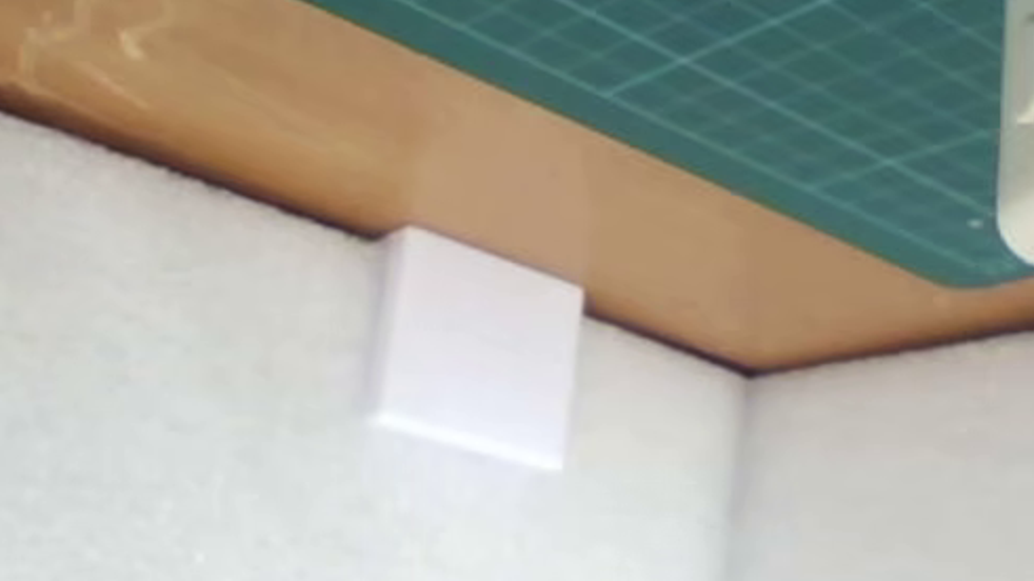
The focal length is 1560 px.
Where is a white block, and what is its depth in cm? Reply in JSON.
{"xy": [479, 314], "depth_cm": 53.6}
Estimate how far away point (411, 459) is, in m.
0.52
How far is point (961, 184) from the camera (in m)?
0.42
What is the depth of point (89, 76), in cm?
43.9
